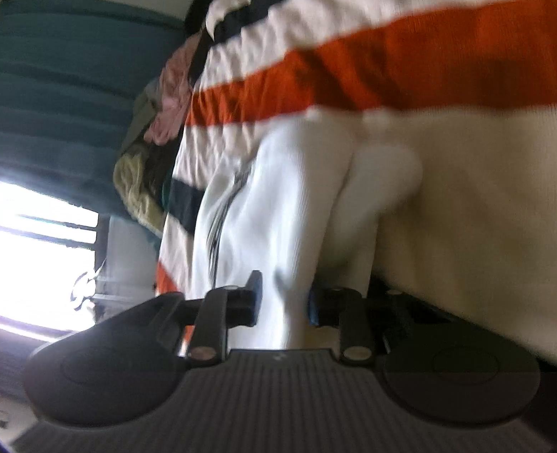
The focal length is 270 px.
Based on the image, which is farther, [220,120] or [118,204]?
[118,204]

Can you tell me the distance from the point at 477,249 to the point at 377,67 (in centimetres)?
14.7

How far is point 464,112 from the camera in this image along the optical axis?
110 mm

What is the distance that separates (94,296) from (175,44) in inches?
67.75

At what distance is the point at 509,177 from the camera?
3.53 inches

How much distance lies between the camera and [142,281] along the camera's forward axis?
1.638m

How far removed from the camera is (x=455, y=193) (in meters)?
0.116

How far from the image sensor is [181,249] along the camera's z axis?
0.492m

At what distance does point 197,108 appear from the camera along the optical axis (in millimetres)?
492

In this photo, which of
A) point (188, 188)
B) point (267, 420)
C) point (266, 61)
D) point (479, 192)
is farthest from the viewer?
point (188, 188)

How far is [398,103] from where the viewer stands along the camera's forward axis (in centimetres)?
14.9

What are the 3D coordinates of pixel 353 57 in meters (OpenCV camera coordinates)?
(0.063, -0.141, 0.184)

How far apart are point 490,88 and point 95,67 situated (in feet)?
6.238

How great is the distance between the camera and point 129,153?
49.35 inches

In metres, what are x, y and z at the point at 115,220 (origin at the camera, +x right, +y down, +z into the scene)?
(-1.064, -0.032, 1.505)

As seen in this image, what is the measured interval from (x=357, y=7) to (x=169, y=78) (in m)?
1.208

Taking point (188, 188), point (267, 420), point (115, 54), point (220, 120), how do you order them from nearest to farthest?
point (267, 420)
point (220, 120)
point (188, 188)
point (115, 54)

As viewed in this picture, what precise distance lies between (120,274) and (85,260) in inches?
12.93

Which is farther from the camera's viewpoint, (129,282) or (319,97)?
(129,282)

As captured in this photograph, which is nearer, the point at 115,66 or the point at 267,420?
the point at 267,420

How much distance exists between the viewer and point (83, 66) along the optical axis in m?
1.113

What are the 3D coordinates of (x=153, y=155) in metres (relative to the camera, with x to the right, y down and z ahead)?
(-0.614, -0.342, 1.167)

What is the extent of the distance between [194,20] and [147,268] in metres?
1.644
